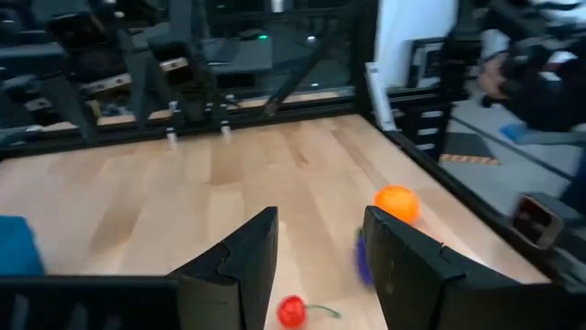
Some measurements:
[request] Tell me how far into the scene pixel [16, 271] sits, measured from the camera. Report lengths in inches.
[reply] 11.0 in.
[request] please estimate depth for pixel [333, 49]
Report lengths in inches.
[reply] 24.2 in.
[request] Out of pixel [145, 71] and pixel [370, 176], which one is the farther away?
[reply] Pixel [370, 176].
